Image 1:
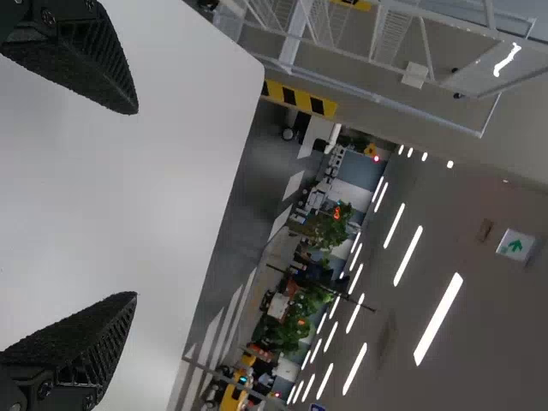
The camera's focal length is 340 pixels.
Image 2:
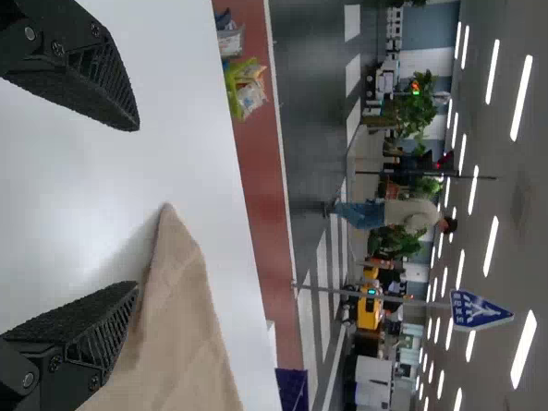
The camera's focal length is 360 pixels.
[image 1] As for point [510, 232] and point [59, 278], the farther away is point [510, 232].
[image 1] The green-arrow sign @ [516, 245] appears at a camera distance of 9 feet.
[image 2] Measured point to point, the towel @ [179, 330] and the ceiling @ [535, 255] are 18 feet apart.
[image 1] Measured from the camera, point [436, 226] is 18 feet away.
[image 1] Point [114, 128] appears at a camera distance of 1 foot.
